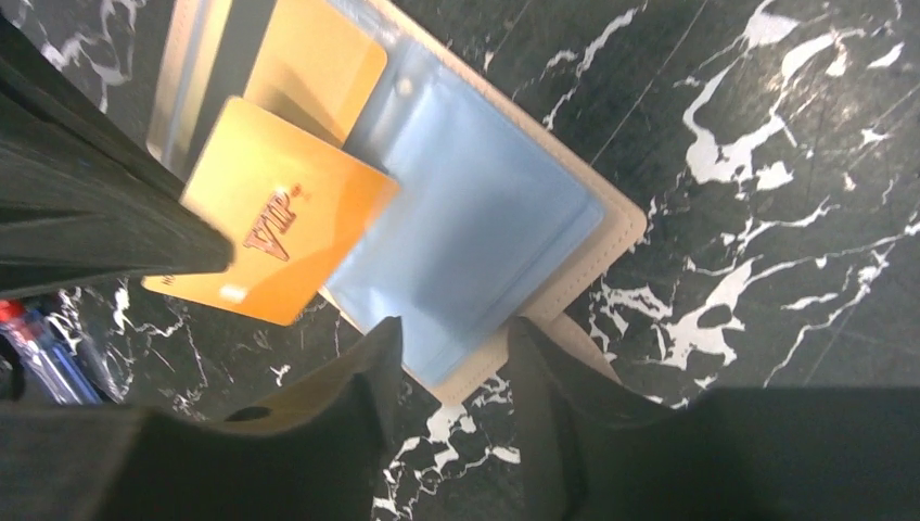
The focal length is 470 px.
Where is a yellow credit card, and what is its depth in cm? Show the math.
Location: (289, 195)
Opposite edges: (185, 189), (338, 265)
Apparent size = sqrt((338 - 185)**2 + (265 - 189)**2) = 171 px
Actual size ~ 5.4 cm
Distance = focal length * actual size / apparent size = 470 * 5.4 / 171 = 14.8 cm
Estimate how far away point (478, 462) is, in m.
0.192
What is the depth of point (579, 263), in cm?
14.2
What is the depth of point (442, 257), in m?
0.159
